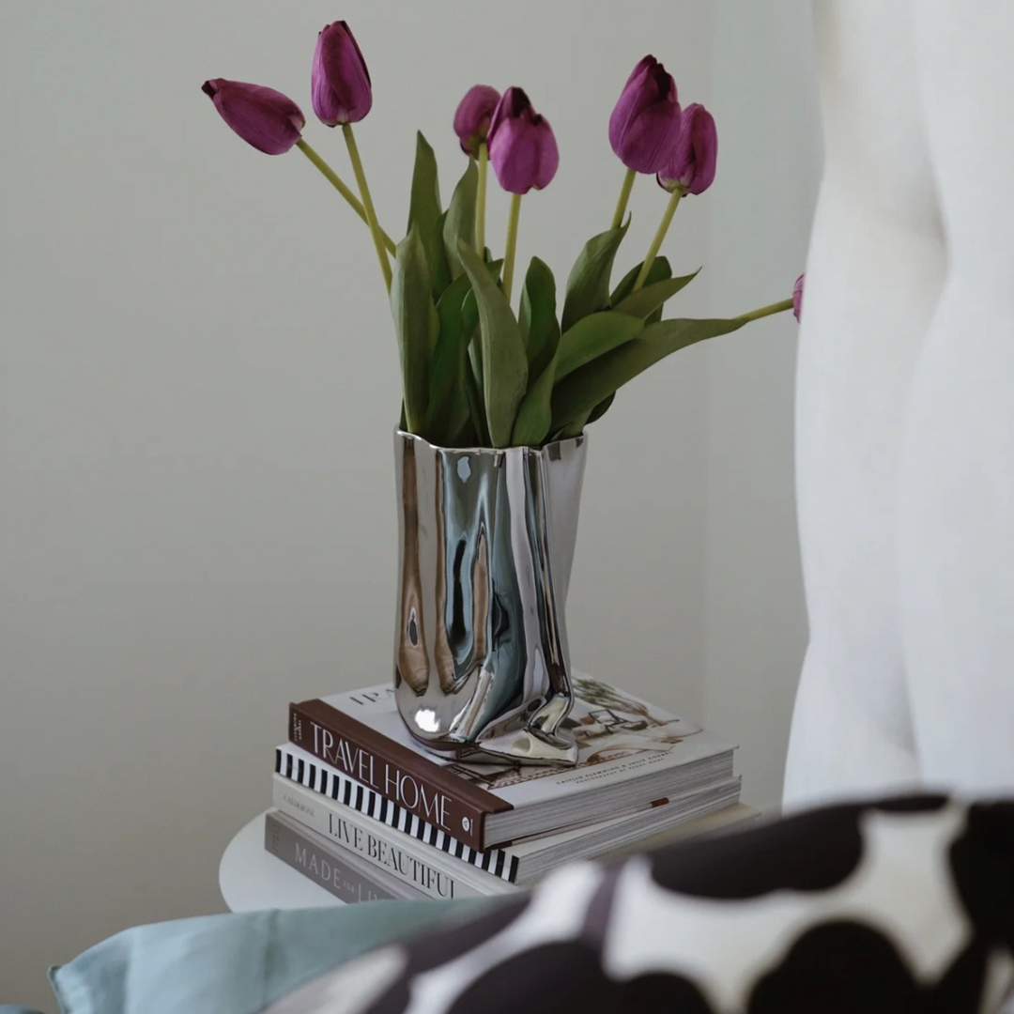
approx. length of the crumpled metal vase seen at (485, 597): 0.21 m
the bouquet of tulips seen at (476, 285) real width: 0.35 m
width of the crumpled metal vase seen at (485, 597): 0.11 m
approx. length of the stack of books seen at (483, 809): 0.32 m
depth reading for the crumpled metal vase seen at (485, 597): 1.27 m
